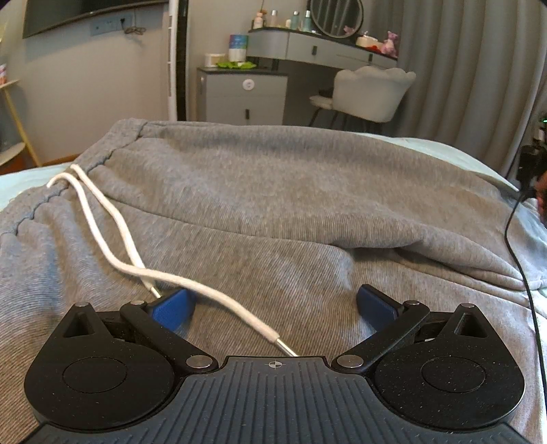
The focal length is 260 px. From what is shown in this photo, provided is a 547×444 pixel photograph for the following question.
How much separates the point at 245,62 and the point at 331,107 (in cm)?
51.4

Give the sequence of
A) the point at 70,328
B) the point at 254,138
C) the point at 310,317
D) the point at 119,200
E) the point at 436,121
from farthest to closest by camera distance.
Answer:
the point at 436,121 → the point at 254,138 → the point at 119,200 → the point at 310,317 → the point at 70,328

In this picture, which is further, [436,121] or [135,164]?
[436,121]

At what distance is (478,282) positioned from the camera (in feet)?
0.544

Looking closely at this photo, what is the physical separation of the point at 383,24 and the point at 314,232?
193.3cm

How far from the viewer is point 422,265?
174 millimetres

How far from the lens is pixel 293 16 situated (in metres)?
1.132

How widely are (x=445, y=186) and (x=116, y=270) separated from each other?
0.383 metres

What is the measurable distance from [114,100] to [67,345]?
1660 mm

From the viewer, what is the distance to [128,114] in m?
1.275

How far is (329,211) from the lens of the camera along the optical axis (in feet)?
0.590

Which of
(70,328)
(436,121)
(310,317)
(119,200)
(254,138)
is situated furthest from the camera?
(436,121)

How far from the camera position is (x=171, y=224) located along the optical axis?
16.9 centimetres

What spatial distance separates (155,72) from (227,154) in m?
1.401

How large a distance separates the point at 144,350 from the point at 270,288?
8.5 centimetres

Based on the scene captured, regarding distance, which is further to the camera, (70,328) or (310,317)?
(310,317)

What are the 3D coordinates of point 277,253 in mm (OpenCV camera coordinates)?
(2, 14, 155)

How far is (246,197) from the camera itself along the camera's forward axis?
0.213 metres

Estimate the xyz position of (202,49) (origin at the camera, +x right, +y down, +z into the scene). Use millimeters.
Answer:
(-403, -1017, 1146)

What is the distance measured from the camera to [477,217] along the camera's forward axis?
0.261 m

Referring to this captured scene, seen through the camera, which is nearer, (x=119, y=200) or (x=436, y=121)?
(x=119, y=200)

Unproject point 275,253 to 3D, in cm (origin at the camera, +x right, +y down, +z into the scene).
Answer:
(0.0, 1.4, 15.5)

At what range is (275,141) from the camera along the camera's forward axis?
0.941 ft
